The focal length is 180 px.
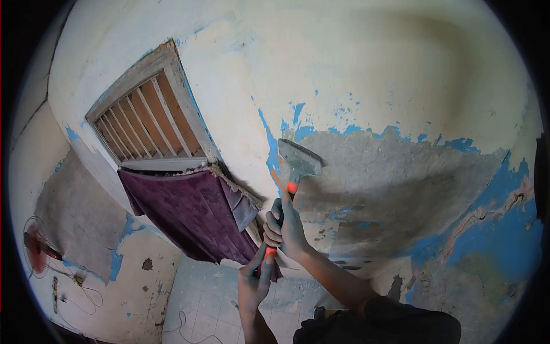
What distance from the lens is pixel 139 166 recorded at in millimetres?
542

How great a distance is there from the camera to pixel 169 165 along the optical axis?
0.489m

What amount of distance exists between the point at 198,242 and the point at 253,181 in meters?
0.922

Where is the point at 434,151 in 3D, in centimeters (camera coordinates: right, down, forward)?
(34.2, -5.9, 27.1)

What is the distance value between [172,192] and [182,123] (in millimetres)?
329

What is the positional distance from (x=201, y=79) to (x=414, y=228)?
848 mm

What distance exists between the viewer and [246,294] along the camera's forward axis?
0.292m

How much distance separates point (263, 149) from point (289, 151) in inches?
2.34

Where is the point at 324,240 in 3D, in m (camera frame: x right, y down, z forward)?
(0.194, 0.264, 0.704)

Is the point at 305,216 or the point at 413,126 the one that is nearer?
the point at 413,126

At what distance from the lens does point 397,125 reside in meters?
0.259

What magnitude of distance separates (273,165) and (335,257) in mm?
757

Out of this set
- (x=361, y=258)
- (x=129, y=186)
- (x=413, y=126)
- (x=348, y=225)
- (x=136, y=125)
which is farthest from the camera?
(x=361, y=258)

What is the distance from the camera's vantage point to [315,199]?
475 mm

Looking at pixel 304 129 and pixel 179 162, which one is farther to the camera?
pixel 179 162

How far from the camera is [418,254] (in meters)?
0.731

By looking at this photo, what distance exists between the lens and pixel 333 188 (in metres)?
0.428

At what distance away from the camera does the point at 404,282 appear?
0.797m

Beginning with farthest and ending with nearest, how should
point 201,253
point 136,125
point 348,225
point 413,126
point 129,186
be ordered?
1. point 201,253
2. point 129,186
3. point 348,225
4. point 136,125
5. point 413,126

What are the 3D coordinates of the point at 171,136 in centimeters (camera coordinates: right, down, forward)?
(-32.2, -12.7, 44.9)

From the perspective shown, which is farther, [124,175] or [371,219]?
[124,175]

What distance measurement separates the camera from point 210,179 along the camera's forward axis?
1.495 ft

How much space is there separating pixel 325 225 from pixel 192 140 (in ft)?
1.665
